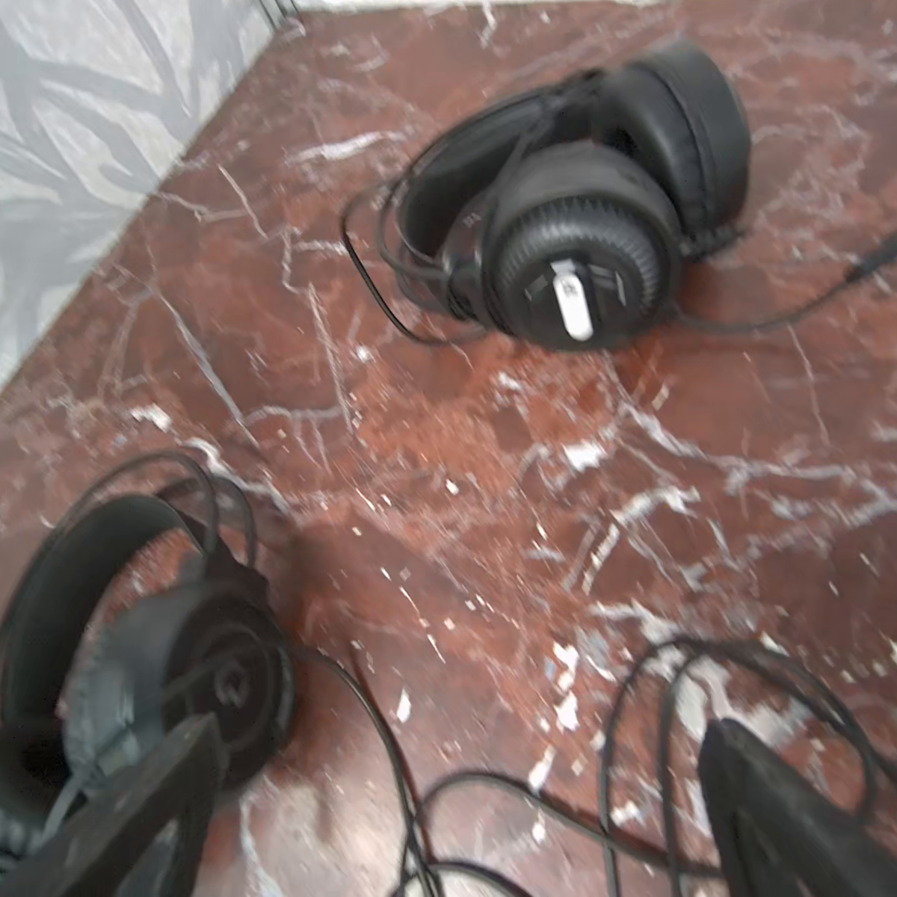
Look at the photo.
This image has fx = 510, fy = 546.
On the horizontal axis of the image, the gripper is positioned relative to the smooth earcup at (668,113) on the left.
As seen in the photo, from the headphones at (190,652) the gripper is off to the right.
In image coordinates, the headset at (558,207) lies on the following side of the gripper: right.
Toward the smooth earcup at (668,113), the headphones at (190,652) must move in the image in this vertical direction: up.
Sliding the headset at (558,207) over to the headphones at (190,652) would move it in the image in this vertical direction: down.
